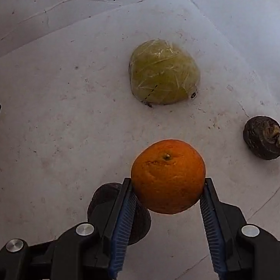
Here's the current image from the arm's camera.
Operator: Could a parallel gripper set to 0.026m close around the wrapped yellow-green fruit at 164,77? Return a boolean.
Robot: false
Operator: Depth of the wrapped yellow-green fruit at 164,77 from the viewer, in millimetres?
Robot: 178mm
